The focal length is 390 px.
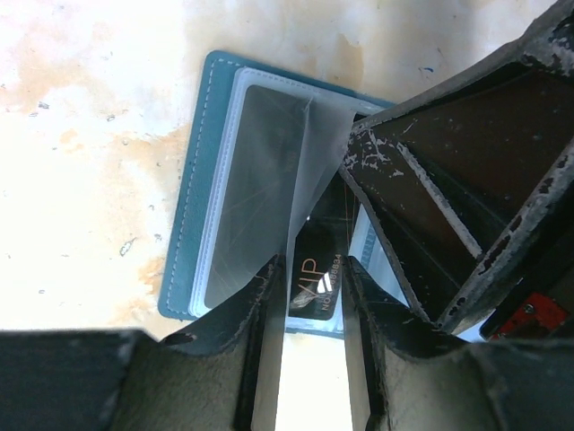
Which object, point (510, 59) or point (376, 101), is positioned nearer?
point (510, 59)

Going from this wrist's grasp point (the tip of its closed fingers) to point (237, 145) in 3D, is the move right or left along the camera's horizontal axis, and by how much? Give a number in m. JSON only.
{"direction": "left", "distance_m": 0.029}

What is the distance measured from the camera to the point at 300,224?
159mm

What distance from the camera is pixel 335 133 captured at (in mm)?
152

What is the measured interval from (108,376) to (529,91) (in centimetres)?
8.8

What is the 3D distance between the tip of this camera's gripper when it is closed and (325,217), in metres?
0.021

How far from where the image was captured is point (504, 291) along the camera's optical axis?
0.269 feet

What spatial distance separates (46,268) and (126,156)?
5.3 cm

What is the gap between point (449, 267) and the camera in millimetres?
97

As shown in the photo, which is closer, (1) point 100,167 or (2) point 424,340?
(2) point 424,340

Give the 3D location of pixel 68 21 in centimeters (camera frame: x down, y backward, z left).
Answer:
(-6.7, -13.8, 7.5)

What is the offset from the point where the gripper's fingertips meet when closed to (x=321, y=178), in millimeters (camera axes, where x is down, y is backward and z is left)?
(-34, -6, -4)

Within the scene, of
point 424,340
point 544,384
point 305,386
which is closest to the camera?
point 544,384

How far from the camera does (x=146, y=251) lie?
0.512 ft

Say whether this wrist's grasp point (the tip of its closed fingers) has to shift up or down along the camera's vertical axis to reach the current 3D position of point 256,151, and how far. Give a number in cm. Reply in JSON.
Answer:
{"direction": "up", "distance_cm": 4.4}

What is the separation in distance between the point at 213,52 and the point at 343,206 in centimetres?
7.7

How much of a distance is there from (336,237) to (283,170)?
0.035 m

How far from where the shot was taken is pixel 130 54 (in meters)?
0.142

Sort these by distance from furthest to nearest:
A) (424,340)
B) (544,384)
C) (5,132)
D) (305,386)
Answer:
(305,386), (5,132), (424,340), (544,384)

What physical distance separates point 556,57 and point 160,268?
143 mm

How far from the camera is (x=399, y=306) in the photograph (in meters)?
0.093

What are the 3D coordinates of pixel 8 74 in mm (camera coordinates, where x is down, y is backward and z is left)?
(-49, -139, 96)

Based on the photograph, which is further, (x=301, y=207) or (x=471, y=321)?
(x=301, y=207)

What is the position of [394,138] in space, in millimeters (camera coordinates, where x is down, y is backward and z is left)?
(-23, -112, -32)

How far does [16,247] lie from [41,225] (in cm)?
1.2

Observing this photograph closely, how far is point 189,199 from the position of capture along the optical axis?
15.4 cm

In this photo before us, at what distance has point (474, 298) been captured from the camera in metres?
0.079
